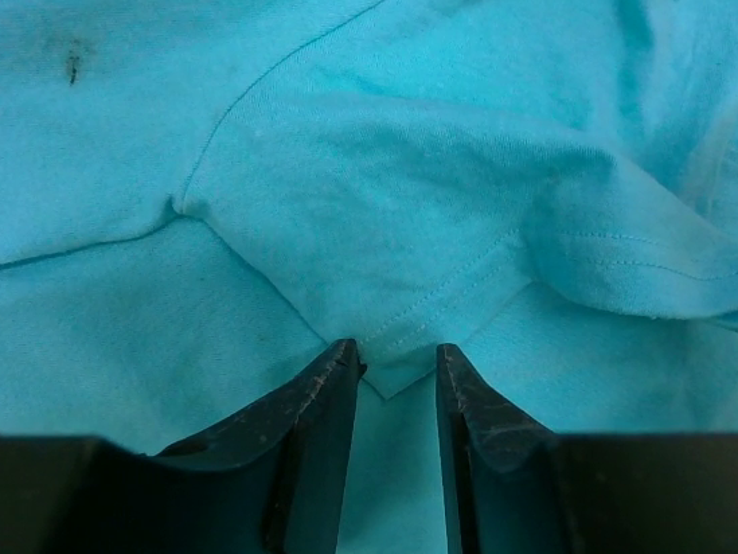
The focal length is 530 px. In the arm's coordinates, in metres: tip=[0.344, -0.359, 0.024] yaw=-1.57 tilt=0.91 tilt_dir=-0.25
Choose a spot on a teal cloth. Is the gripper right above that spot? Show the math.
Teal cloth: pixel (577, 175)
Going straight down, the gripper lands at: (394, 354)
Error right in the image ≈ 0.042 m
Error up in the image ≈ 0.048 m
Image right, in the arm's axes = (cos(yaw), sin(yaw)) = (cos(-1.57), sin(-1.57)) = (0.001, -1.000)
Image up, in the arm's axes = (-sin(yaw), cos(yaw)) = (1.000, 0.001)
Move = error right · image right + error up · image up = 0.042 · (0.001, -1.000) + 0.048 · (1.000, 0.001) = (0.048, -0.042) m
New position = tip + move = (0.344, -0.359) + (0.048, -0.042) = (0.392, -0.401) m
Length of the move = √(0.048² + (-0.042)²) = 0.064 m
Lined up (within 0.02 m)? 0.064 ≥ 0.02, so no
